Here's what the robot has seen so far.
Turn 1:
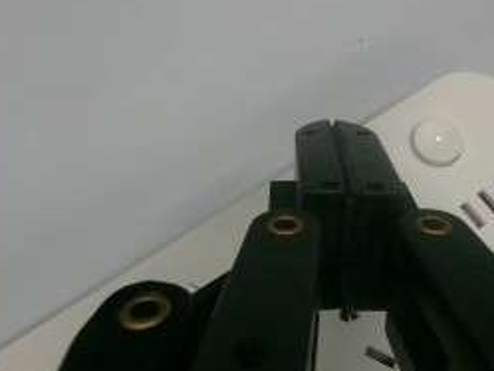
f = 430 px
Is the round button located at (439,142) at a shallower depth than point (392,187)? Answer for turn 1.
no
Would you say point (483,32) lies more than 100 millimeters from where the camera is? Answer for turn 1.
yes
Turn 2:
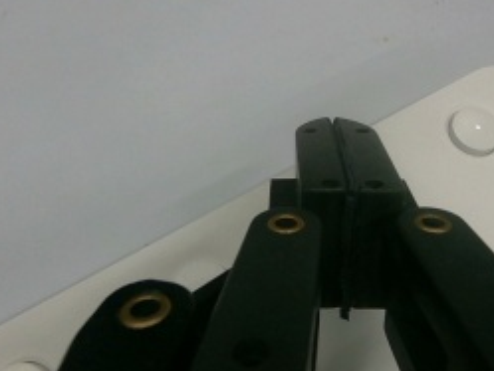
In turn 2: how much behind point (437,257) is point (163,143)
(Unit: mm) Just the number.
96
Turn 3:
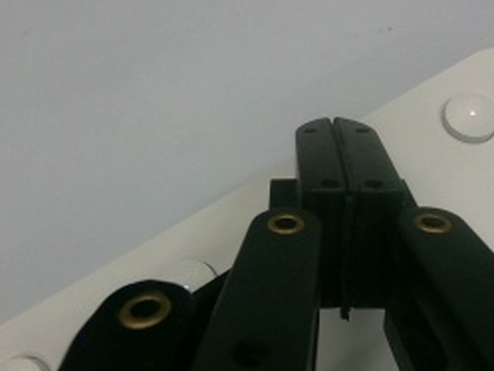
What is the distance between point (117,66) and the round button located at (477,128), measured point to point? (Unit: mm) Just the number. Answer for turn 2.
136
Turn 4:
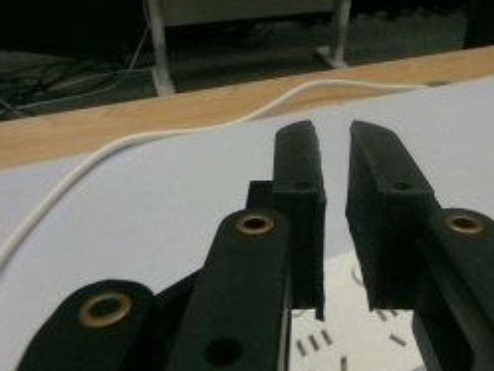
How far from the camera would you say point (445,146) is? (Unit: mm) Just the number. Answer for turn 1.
122
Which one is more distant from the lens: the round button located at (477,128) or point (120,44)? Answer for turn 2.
point (120,44)
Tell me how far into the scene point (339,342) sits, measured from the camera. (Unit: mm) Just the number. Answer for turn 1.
107
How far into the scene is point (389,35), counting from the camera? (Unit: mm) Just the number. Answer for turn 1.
179
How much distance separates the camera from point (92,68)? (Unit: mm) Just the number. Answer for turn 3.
190
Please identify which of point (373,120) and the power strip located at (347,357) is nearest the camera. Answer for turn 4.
power strip located at (347,357)
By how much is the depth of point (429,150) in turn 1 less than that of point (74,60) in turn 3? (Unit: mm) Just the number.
72
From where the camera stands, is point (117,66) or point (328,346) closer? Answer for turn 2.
point (328,346)
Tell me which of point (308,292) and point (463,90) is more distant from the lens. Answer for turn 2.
point (463,90)
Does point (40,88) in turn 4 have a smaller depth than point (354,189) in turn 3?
no
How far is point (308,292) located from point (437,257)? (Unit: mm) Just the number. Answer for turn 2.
22
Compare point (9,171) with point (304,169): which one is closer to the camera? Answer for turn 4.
point (304,169)
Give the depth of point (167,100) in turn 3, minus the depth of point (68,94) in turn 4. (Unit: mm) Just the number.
-1681
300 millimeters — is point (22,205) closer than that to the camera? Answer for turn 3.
yes
